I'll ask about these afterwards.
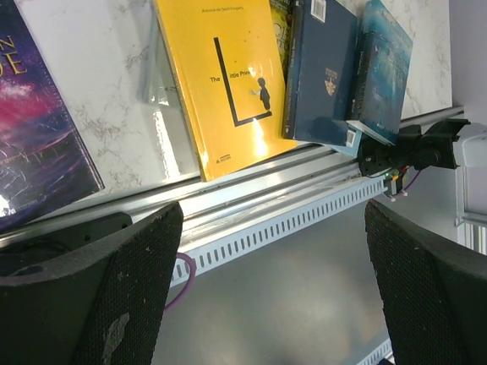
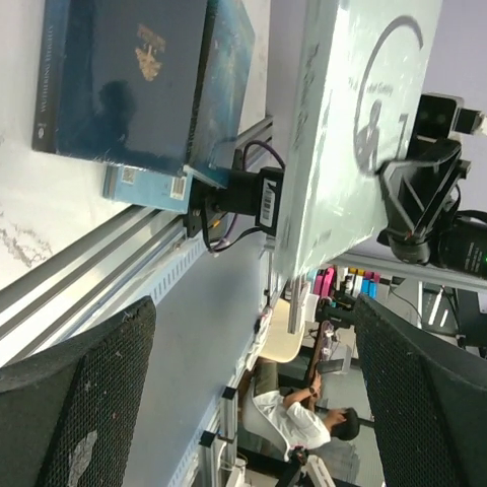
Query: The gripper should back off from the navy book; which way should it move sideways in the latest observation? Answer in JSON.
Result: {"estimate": "right"}
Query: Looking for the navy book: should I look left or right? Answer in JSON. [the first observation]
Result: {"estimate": "right"}
